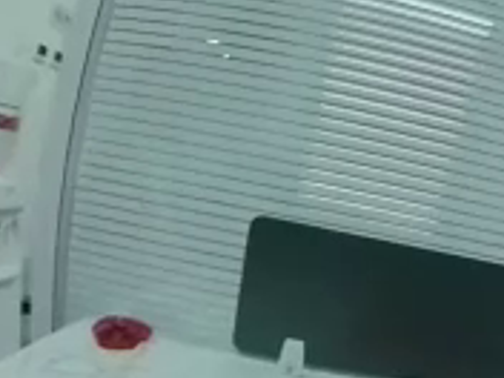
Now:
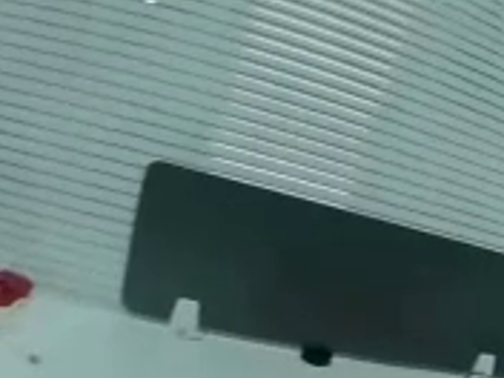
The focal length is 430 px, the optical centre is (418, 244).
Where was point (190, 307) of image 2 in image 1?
[296, 347]
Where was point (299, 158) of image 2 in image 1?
[385, 204]
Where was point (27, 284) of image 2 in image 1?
[146, 330]
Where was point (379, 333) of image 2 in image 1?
[475, 366]
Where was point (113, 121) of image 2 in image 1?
[214, 181]
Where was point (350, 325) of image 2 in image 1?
[447, 358]
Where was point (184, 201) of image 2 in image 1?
[282, 250]
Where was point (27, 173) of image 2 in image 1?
[138, 231]
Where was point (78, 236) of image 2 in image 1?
[188, 285]
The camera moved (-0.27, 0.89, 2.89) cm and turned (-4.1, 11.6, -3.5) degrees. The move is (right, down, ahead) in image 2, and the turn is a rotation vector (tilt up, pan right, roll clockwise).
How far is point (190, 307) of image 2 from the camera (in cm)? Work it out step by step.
Match in image 1: (296, 347)
Lens distortion: too large to triangulate
Depth by eye ~ 60.1 cm
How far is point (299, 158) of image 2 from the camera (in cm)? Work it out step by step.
Match in image 1: (385, 204)
Lens distortion: small
Without the rotation = (385, 204) rotated by (4.1, -11.6, 3.5) degrees = (298, 166)
Disparity in y = 166 - 158 = 8 px, too small to triangulate
Depth by eye ~ 65.1 cm
